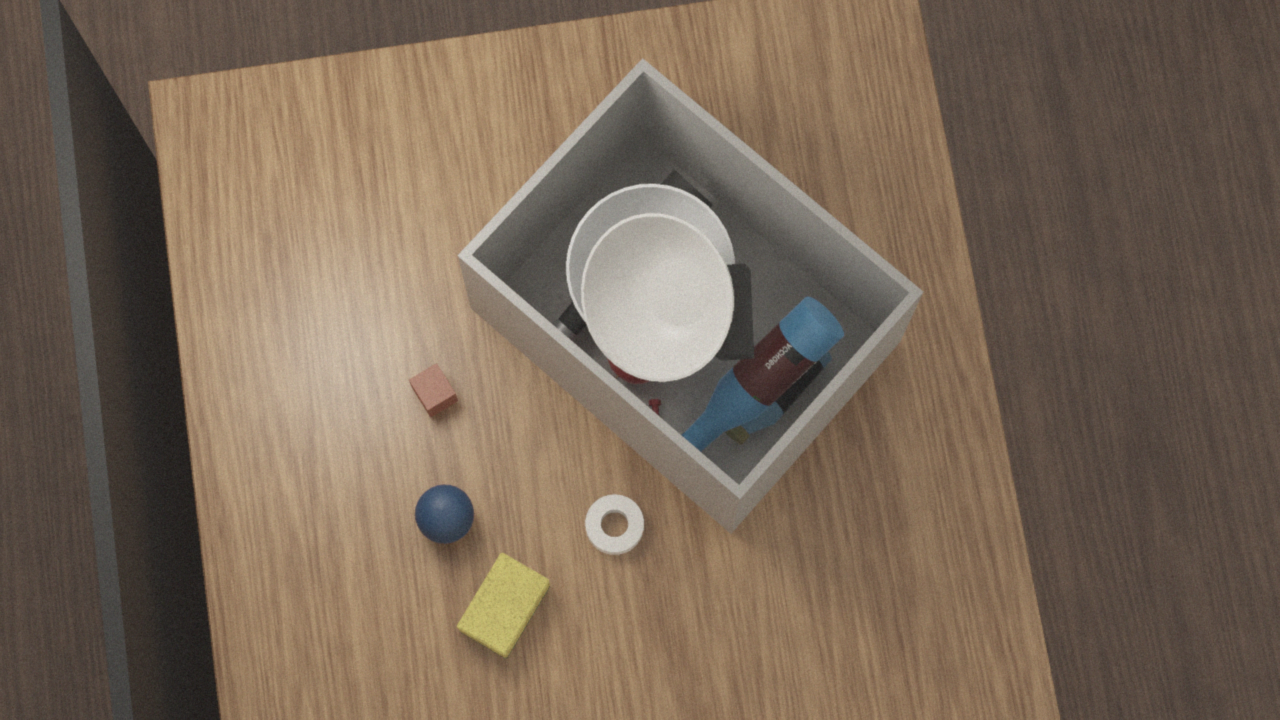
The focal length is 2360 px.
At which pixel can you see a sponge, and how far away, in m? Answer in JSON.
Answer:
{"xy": [503, 605], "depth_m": 2.622}

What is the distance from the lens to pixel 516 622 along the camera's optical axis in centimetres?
261.7

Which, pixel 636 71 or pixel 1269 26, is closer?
pixel 636 71

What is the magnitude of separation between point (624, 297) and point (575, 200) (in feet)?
0.687

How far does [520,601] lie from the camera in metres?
2.623

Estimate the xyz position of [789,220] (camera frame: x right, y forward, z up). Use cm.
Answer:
(16.7, 262.9, 15.6)

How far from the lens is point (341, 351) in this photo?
107.40 inches

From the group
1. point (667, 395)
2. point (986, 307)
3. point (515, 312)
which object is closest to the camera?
point (515, 312)

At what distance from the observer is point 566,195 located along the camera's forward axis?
2.689 metres

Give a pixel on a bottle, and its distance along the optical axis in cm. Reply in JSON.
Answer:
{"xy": [767, 371], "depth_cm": 258.8}

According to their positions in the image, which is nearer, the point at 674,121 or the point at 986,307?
the point at 674,121

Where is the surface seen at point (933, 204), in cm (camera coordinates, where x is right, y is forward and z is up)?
(34.5, 277.5, 18.3)

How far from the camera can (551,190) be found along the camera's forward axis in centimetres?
261.6

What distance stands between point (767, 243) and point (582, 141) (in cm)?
29.8

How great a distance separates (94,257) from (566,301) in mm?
542

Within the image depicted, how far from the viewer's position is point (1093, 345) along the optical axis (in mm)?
3544

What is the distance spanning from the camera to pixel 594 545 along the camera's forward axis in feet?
8.752

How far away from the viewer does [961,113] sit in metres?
3.631

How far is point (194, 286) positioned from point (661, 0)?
1.178 meters
